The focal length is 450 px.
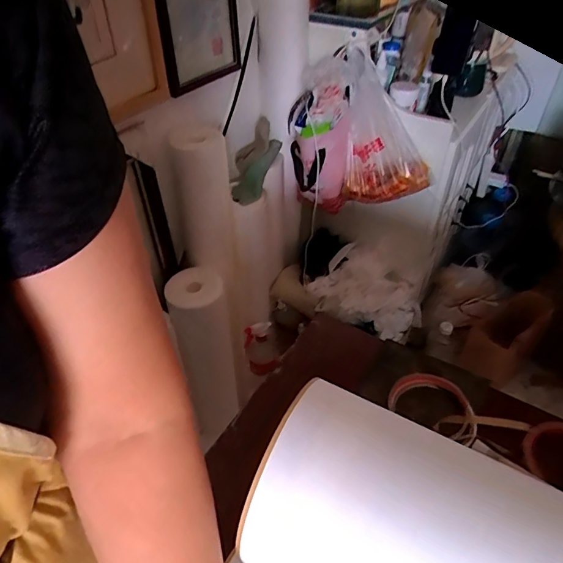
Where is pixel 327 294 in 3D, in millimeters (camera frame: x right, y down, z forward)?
(131, 36, 1303)

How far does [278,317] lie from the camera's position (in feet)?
4.812

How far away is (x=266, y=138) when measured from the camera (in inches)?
46.96

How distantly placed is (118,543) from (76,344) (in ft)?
0.421

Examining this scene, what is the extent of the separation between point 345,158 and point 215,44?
0.411 meters

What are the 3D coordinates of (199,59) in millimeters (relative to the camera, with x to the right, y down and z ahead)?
(-183, -496, 1010)

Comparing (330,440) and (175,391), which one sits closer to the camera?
(175,391)

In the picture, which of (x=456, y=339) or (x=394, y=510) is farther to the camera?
(x=456, y=339)

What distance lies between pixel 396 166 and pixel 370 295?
38.5 cm

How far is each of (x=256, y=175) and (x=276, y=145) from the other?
0.413 ft

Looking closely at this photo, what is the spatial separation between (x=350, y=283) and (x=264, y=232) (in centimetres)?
30.0

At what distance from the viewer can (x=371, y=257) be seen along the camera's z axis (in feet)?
4.781

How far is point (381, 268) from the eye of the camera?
4.808 ft

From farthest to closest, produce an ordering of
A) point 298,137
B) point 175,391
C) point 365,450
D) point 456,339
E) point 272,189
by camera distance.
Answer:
point 456,339
point 272,189
point 298,137
point 365,450
point 175,391

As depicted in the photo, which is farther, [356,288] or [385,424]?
[356,288]

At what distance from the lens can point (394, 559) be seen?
0.993 ft

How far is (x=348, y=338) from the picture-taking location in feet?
1.856

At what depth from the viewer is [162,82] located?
2.774ft

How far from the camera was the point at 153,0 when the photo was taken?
785mm

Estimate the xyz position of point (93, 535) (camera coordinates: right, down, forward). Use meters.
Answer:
(-0.115, 0.157, 0.278)

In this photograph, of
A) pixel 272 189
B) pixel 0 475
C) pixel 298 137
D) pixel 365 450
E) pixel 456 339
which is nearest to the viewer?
pixel 0 475

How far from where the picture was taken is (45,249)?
19.8 centimetres

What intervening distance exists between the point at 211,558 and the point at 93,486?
8.8 centimetres
